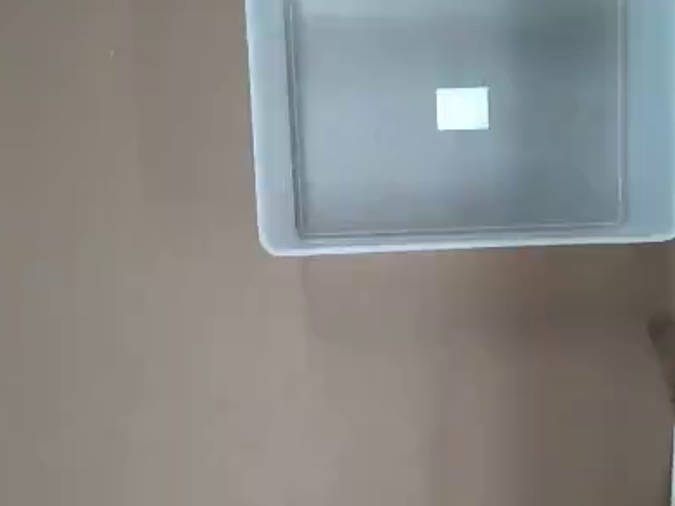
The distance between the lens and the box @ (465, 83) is 23.8 inches.
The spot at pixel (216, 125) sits 24.7 inches from the camera.
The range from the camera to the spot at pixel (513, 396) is 23.6 inches.
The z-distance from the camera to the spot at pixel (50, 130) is 25.3 inches.
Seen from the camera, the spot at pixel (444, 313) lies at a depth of 23.9 inches.
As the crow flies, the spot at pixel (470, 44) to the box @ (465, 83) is 1.4 inches.
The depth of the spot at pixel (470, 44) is 23.7 inches.
